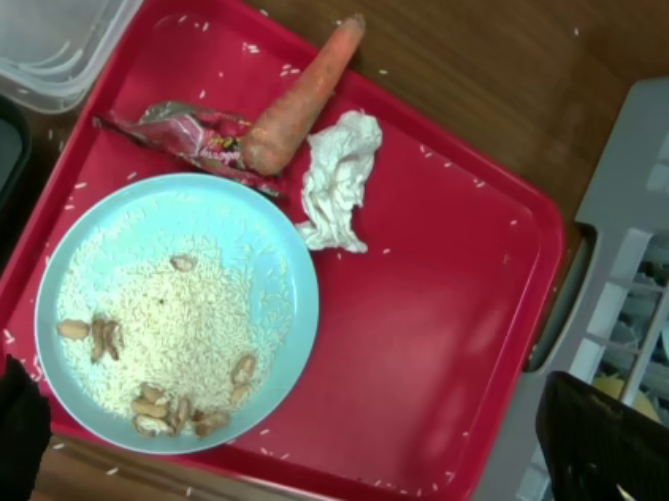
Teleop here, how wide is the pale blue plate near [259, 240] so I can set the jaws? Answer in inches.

7.2in

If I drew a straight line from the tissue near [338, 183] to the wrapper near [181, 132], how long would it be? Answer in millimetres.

Straight line: 112mm.

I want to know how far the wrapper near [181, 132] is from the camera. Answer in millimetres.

About 341mm from the camera.

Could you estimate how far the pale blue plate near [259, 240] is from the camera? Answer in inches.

Depth: 14.2in.

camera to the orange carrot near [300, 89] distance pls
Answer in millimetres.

Approximately 344mm.

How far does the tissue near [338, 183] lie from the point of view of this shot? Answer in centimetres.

About 36.1cm from the camera.

